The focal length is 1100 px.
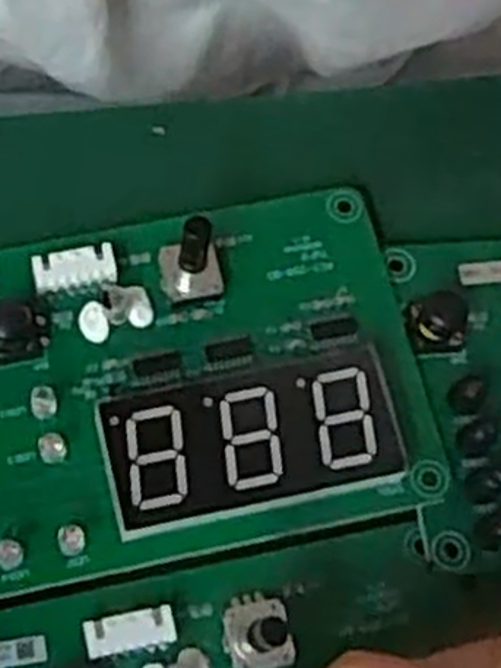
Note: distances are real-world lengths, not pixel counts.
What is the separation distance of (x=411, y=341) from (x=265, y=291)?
0.034 metres

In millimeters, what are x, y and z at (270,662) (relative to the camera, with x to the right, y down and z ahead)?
(4, 66, 218)

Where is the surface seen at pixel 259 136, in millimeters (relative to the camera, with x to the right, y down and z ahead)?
(2, -47, 269)

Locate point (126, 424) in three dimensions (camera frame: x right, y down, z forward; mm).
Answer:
(-25, 19, 223)

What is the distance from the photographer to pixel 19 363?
234 mm

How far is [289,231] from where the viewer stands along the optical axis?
25.5 cm

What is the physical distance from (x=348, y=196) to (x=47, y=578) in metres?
0.111

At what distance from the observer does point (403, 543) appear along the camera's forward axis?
233 mm

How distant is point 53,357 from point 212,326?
0.117ft

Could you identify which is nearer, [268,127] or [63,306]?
[63,306]

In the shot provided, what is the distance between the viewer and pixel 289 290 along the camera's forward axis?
24.9cm

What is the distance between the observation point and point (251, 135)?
26.9 cm

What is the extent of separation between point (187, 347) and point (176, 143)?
0.054 metres

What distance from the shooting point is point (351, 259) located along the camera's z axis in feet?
0.830

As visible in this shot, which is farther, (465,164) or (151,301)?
(465,164)

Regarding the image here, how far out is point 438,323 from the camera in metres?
0.241

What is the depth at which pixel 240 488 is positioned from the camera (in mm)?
222

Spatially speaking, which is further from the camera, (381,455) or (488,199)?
(488,199)

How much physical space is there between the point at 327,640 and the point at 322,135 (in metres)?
0.121

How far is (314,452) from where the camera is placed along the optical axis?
226 millimetres
